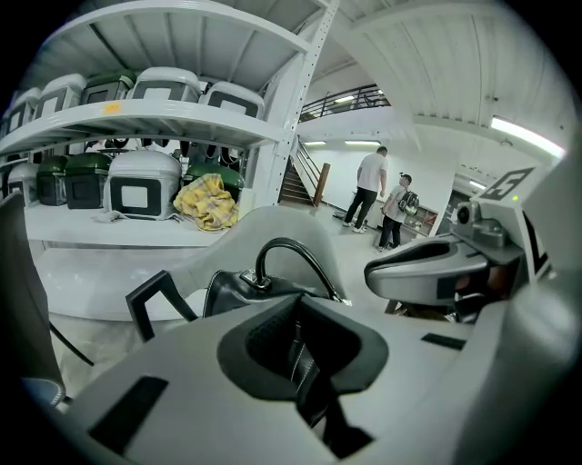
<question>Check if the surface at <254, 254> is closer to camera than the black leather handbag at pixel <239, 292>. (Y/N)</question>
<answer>N</answer>
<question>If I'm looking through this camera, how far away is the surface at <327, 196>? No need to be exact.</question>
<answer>4.5 metres</answer>
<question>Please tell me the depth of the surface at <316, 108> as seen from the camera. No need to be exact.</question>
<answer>3.8 metres</answer>
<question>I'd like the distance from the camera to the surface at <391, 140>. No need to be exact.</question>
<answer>2.9 metres</answer>
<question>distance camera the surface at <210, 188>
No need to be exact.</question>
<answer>0.5 metres</answer>
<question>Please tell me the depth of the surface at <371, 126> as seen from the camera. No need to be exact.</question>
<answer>3.0 metres</answer>
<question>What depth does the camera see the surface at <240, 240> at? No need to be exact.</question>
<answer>0.4 metres</answer>
